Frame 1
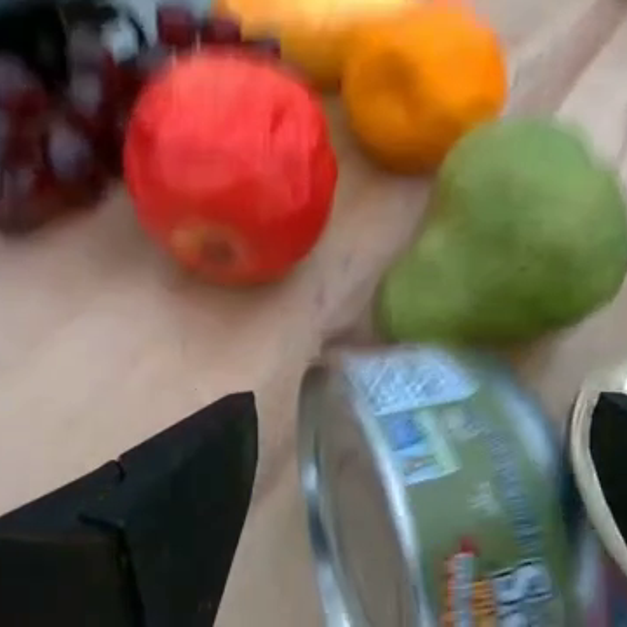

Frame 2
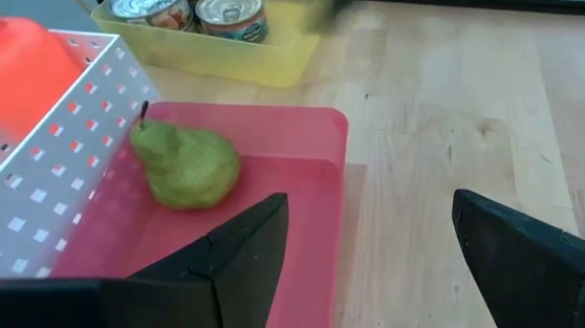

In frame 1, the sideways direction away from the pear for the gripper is left.
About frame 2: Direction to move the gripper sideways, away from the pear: right.
